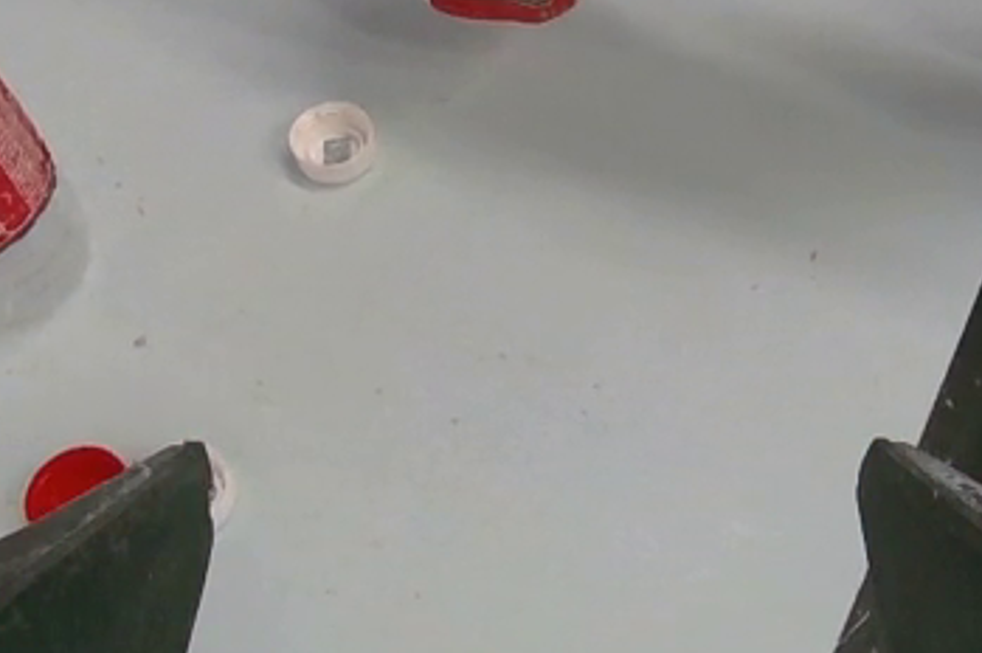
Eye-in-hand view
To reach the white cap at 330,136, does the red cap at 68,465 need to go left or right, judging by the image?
right
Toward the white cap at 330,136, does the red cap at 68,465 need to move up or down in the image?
up
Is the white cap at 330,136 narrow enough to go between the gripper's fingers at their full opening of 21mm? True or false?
false
